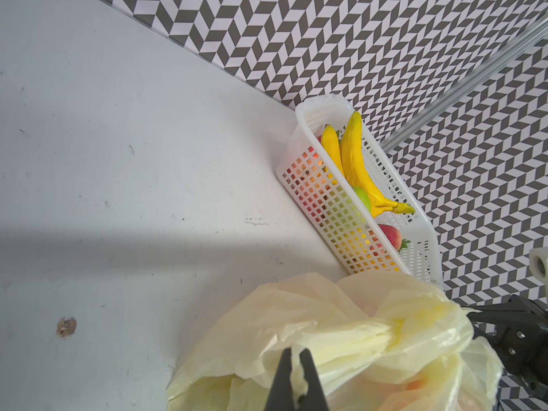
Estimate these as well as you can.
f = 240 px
Okay, how far behind the point at x=101, y=286 does the white perforated basket near x=330, y=209 sit? No need to be exact. about 165 millimeters
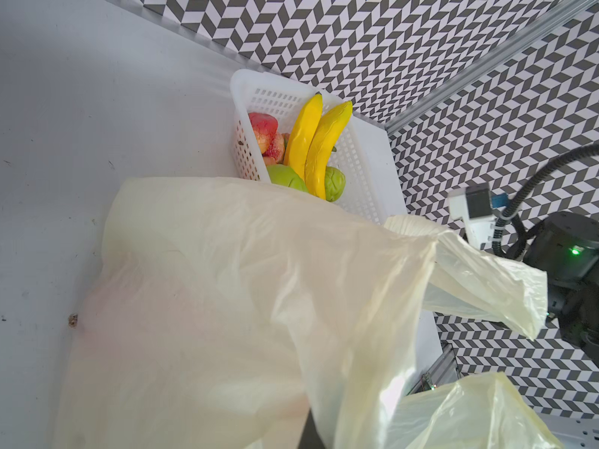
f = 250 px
Okay, how far behind the point at x=285, y=132 does the point at x=490, y=77 sit? No need to be exact. about 179 millimeters
